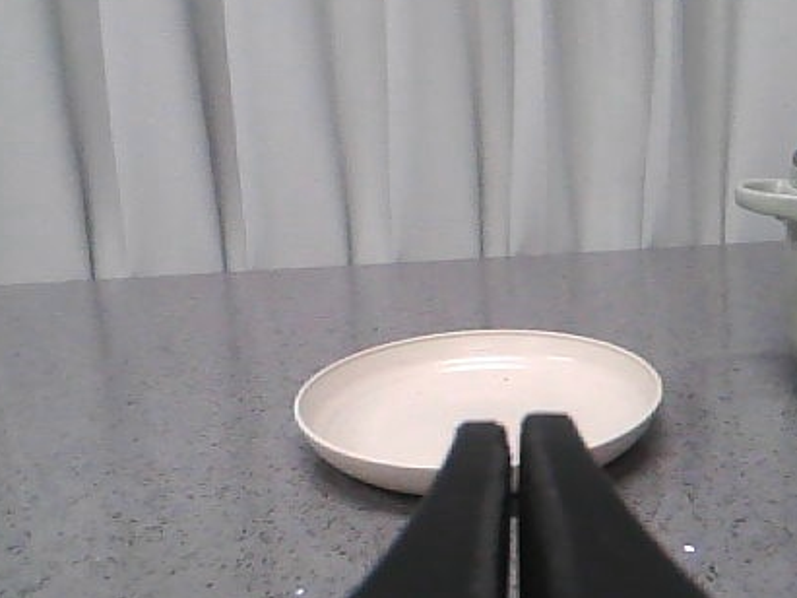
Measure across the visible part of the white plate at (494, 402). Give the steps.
Real size ≈ 18.7 cm
Edges: (306, 432), (658, 376)
Size in pixels = √((658 - 306)² + (432 - 376)²) = 356 px
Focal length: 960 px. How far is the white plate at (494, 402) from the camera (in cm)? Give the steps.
Depth = focal length · real size / size in pixels = 960 · 18.7 / 356 = 50.4 cm
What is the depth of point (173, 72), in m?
0.878
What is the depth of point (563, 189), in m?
0.932
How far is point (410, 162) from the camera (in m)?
0.910
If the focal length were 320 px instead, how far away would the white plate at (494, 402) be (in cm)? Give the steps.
Depth = focal length · real size / size in pixels = 320 · 18.7 / 356 = 16.8 cm
